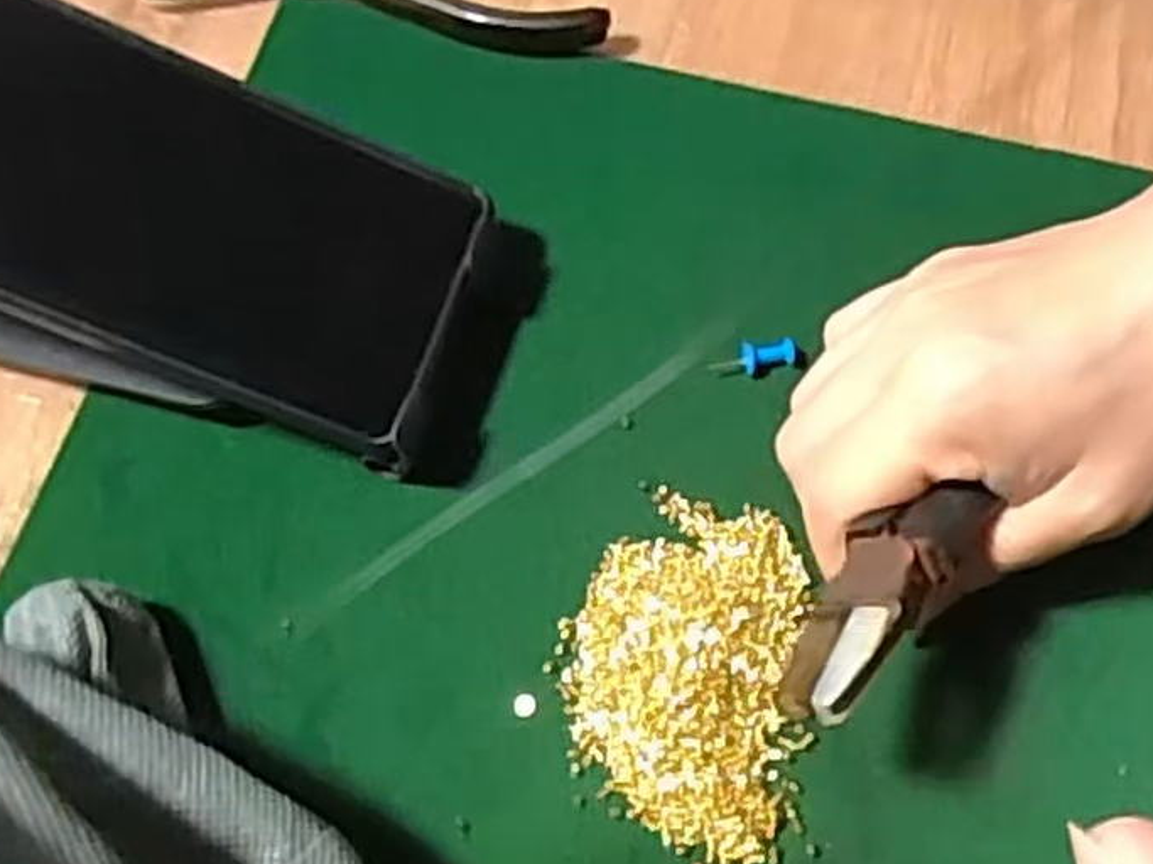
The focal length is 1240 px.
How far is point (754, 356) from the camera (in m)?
0.313
